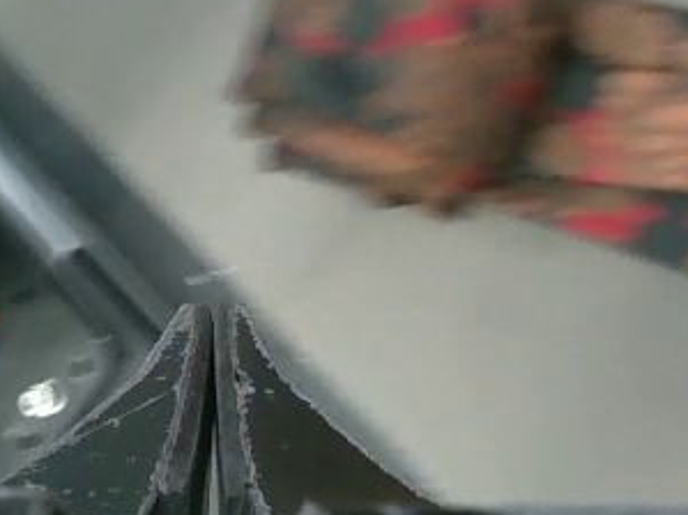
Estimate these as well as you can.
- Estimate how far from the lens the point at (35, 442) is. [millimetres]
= 349
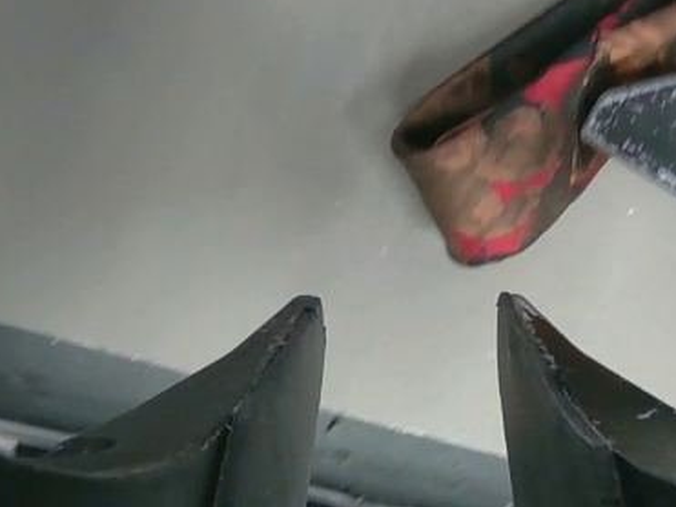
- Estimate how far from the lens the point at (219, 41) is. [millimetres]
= 162
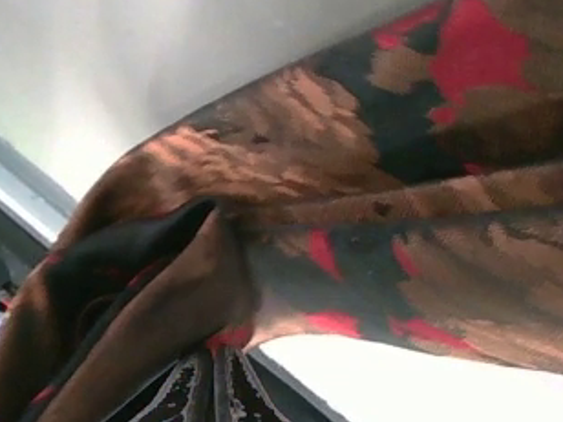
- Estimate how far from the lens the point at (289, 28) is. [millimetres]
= 110
